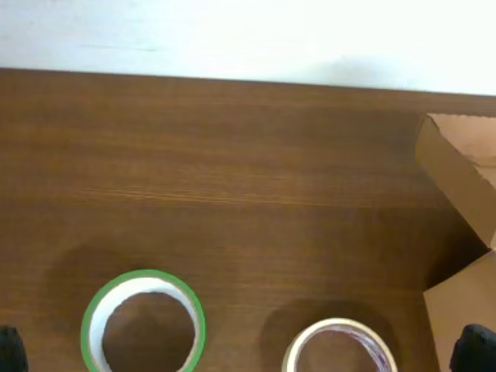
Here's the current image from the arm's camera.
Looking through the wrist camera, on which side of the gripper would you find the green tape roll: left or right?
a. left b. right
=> a. left
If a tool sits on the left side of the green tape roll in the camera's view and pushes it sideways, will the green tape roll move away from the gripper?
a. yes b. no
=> b. no
